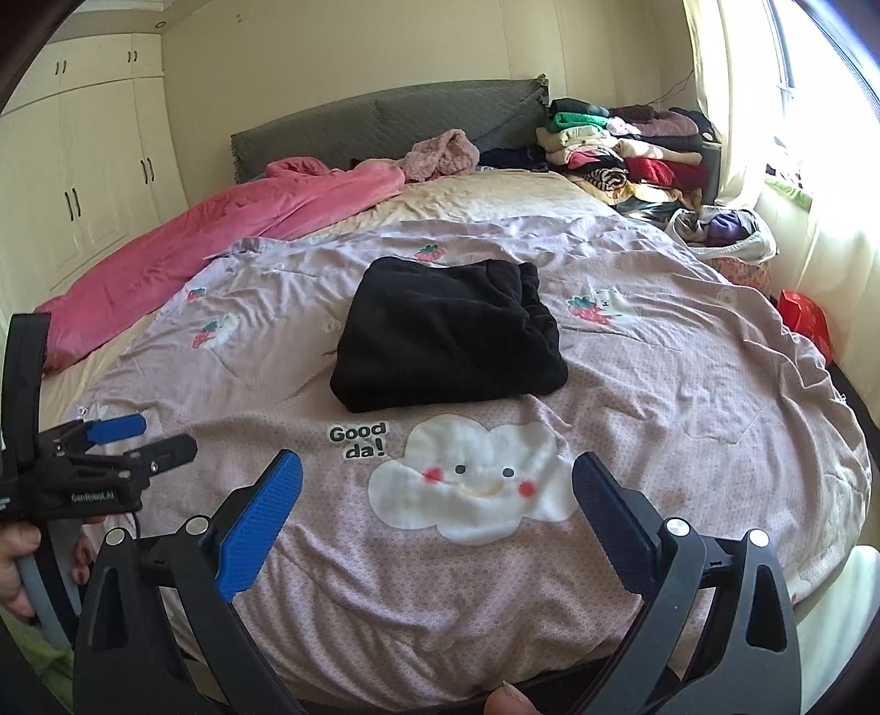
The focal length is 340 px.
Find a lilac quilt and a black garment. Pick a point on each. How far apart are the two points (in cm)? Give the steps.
Lilac quilt: pixel (660, 385), depth ≈ 26.2 cm
Black garment: pixel (449, 339), depth ≈ 27.7 cm
Offset across the image ≈ 20.0 cm
Depth offset = 27.7 − 26.2 = 1.5 cm
Total distance = √(offset across the image² + depth offset²) = √(20.0² + 1.5²) = 20.1 cm
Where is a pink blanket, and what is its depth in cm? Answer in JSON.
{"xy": [220, 248], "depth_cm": 80.0}
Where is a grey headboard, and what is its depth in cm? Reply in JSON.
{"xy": [385, 121], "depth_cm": 171.0}
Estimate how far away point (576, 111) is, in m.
1.31
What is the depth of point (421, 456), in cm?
24.3
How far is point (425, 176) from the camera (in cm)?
149.4
